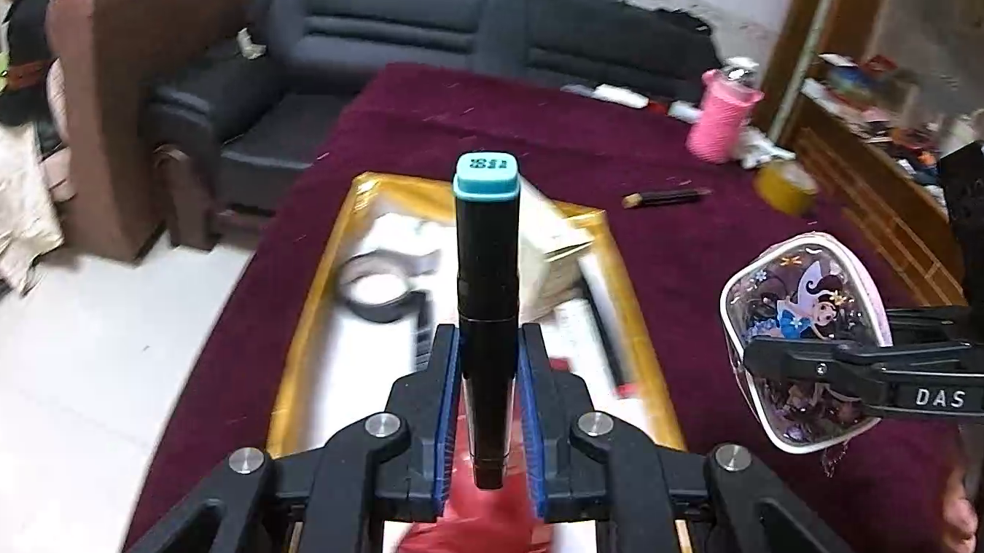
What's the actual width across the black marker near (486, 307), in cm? 1.5
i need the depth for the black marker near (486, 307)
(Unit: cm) 10.6
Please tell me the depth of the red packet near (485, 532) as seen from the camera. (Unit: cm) 18.3
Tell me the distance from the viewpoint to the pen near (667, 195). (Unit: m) 0.542
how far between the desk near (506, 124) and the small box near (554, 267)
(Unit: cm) 36.4
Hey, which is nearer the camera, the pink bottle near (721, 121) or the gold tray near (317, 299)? gold tray
